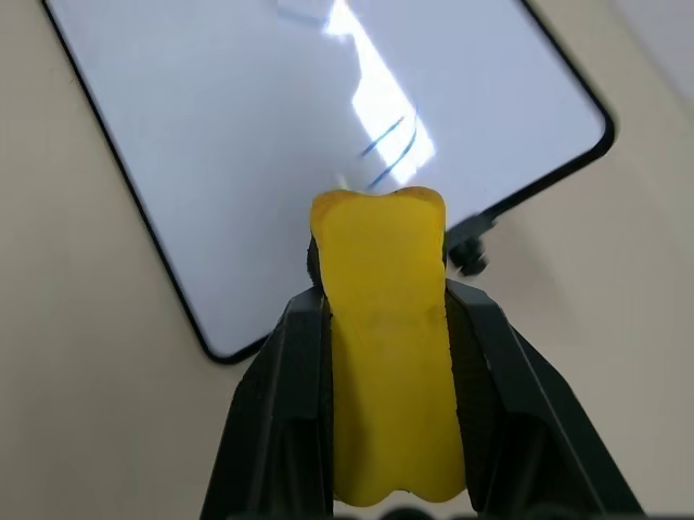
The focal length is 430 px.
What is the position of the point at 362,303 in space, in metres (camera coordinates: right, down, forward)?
(0.004, 0.009, 0.084)

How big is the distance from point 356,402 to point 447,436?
1.8 cm

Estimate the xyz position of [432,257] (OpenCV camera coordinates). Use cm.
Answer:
(1.9, 0.0, 8.8)

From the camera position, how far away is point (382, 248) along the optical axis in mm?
89

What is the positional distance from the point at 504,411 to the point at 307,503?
3.3 cm

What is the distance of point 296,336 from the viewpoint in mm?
73

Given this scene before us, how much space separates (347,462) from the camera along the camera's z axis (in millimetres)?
76

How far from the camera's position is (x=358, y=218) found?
0.301ft

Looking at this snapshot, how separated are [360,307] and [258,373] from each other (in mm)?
25

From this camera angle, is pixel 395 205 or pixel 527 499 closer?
pixel 527 499

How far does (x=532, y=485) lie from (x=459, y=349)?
0.080 ft

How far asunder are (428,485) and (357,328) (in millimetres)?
31

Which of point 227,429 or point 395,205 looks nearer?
point 227,429

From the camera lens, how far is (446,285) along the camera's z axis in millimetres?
91

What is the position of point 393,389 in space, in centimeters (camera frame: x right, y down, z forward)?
(1.0, 2.4, 7.9)

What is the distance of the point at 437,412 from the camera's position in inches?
3.12

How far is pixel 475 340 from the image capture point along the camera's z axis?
0.072 m

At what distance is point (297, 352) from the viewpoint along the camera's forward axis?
70 millimetres

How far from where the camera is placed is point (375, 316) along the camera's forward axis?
0.083 m
